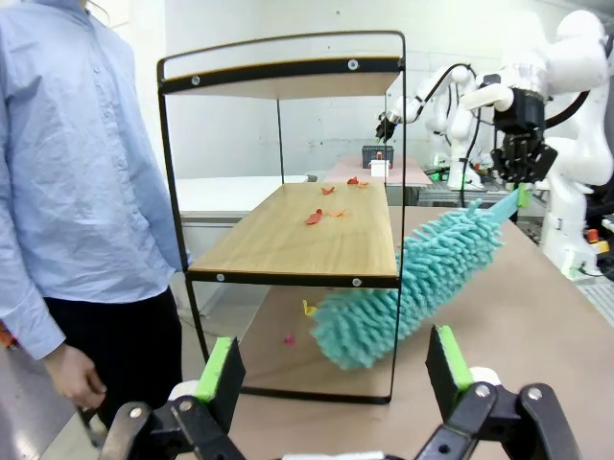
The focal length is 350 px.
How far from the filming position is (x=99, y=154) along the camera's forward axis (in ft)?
1.555

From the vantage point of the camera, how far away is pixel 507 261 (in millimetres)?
659

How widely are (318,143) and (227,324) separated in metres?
2.224

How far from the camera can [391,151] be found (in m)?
2.192

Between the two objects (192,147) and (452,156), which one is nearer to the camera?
(452,156)

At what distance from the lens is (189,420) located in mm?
89

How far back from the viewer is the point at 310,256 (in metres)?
0.342

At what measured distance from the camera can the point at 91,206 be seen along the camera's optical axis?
1.516 ft

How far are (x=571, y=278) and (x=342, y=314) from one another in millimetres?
825

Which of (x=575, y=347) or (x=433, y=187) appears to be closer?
(x=575, y=347)

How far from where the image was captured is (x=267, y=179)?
1.588m

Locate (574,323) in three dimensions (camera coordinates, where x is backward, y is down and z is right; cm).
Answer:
(-42.9, 14.2, 42.9)

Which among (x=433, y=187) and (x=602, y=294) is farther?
(x=433, y=187)

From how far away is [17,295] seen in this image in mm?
345

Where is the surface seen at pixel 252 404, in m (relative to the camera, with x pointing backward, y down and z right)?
(-0.358, 0.191, -0.061)

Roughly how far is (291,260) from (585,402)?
395mm

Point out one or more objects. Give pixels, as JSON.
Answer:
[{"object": "yellow scrap", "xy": [309, 309]}]

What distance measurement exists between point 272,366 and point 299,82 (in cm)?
33.3
